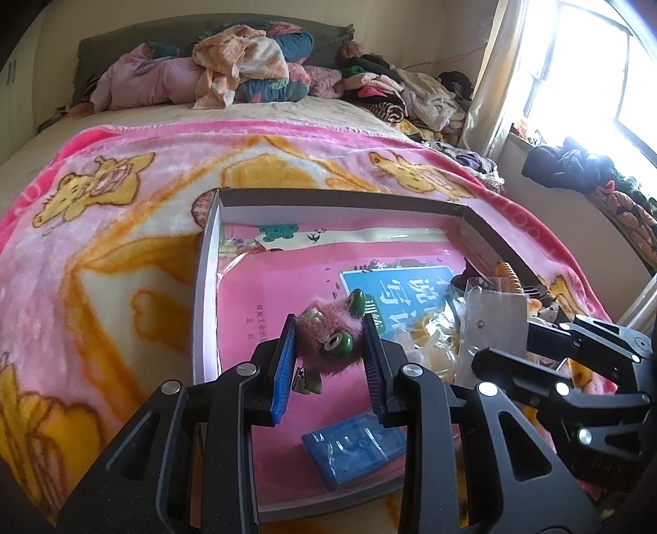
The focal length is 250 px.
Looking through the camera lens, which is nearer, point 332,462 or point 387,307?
point 332,462

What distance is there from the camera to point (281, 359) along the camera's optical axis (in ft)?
0.28

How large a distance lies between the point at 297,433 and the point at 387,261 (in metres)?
0.16

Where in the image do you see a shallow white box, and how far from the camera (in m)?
(205,288), 0.135 m

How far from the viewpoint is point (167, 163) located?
0.968 feet

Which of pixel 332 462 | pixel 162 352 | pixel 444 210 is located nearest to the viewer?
pixel 332 462

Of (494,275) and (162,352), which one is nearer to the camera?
(162,352)

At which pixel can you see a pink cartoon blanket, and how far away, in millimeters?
(123, 230), 185 millimeters

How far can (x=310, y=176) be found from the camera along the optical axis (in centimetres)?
34.2

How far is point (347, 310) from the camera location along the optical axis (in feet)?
0.37

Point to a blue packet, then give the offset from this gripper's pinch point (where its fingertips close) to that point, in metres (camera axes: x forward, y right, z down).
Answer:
(353, 452), offset (-0.046, 0.011, 0.046)

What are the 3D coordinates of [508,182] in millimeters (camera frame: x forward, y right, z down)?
(1388, 1271, -554)

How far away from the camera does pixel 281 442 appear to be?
0.341 feet

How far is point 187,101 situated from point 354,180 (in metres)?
0.89

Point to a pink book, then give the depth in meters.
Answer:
(263, 296), 0.173 meters

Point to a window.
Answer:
(596,82)

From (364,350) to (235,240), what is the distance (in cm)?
15.4

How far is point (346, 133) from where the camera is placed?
593 millimetres

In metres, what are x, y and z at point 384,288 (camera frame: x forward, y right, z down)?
(0.199, 0.045, 0.021)

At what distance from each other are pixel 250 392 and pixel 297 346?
0.04 m

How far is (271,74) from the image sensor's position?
0.80 metres

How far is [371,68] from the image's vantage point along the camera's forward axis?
129.0 centimetres
